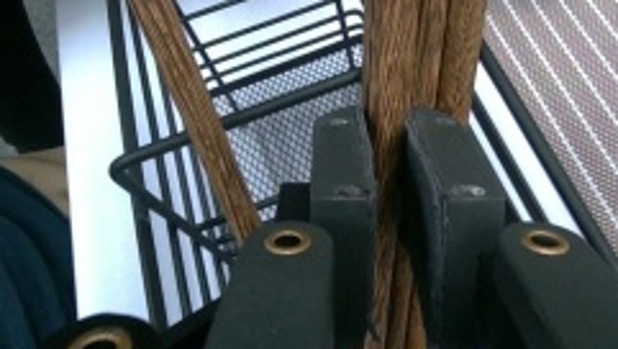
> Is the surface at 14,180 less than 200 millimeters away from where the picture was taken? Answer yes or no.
no
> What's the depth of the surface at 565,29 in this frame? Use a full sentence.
From the viewpoint of this photo, the surface at 565,29 is 269 millimeters away.
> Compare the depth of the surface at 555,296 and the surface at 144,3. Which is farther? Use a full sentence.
Of the pair the surface at 555,296 and the surface at 144,3, the one farther out is the surface at 144,3.
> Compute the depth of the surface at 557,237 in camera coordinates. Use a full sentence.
The surface at 557,237 has a depth from the camera of 70 millimeters.
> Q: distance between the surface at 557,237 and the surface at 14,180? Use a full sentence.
The surface at 557,237 and the surface at 14,180 sit about 353 millimeters from each other.
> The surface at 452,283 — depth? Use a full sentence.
Measured from the camera, the surface at 452,283 is 77 millimeters away.
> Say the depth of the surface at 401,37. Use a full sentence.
From the lens, the surface at 401,37 is about 87 millimeters away.
